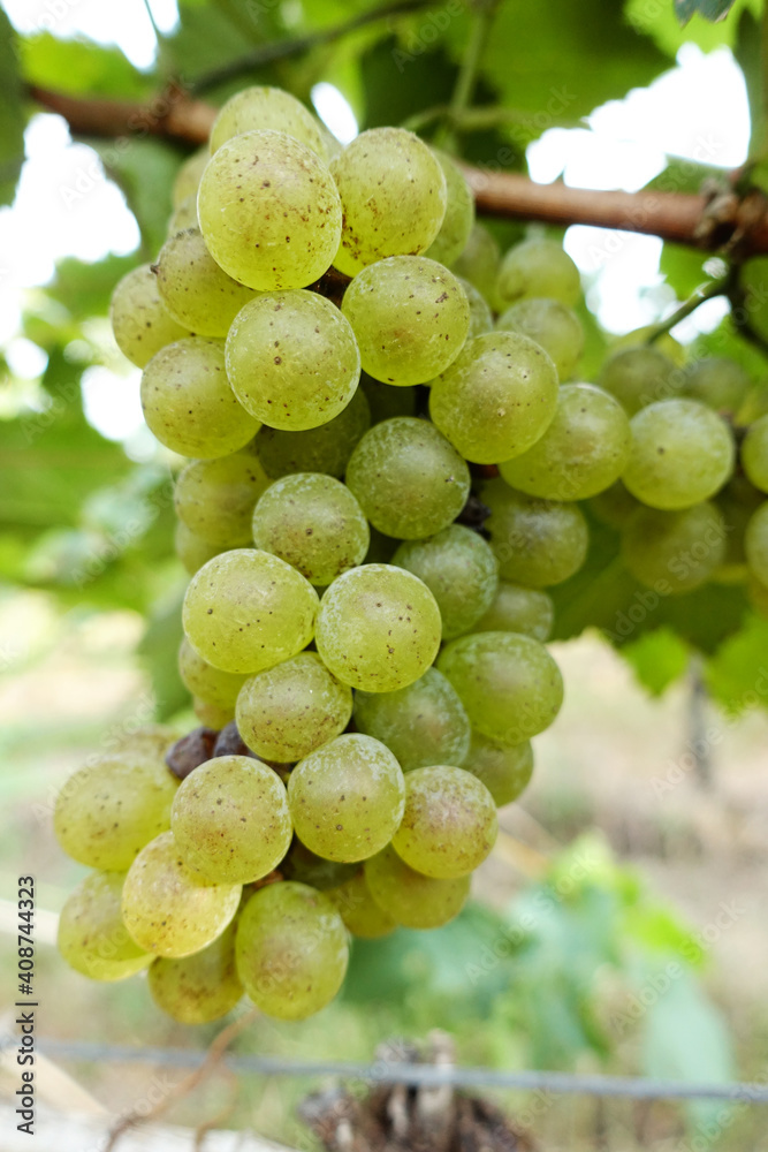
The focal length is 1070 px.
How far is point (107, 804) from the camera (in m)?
0.130
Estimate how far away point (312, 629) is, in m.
0.126
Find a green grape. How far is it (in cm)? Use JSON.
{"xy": [270, 211], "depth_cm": 11.8}
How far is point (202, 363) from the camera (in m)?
0.129
